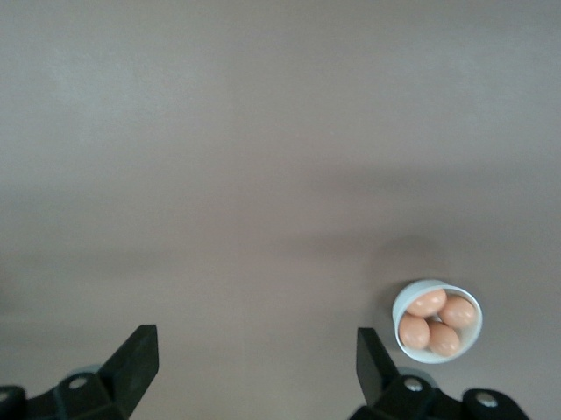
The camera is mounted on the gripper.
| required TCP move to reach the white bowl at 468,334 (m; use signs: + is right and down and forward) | 0.27, 0.15, 0.29 |
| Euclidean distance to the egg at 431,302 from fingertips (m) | 0.36 |
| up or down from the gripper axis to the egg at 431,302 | down |
